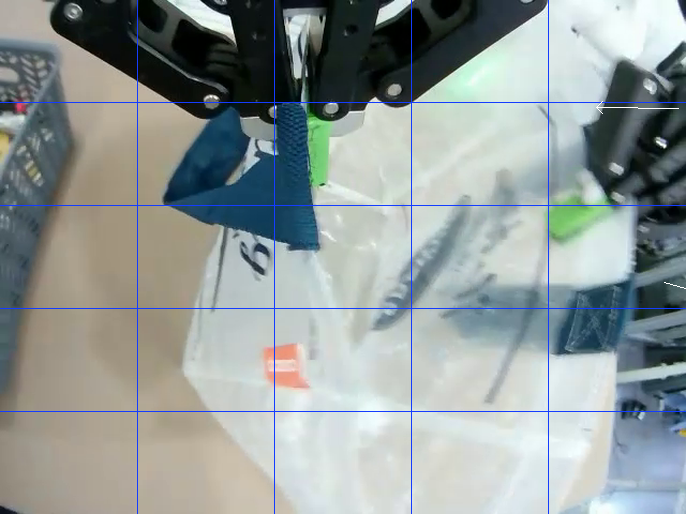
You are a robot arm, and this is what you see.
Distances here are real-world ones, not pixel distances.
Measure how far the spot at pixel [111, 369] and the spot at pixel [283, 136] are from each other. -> ~31 cm
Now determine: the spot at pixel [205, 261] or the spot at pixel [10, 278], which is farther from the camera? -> The spot at pixel [205, 261] is deeper.
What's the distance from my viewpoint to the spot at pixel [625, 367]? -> Somewhere near 179 cm.
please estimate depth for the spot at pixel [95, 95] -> About 35 cm from the camera.
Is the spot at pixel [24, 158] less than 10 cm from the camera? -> No
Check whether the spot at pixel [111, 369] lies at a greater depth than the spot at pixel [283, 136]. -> Yes
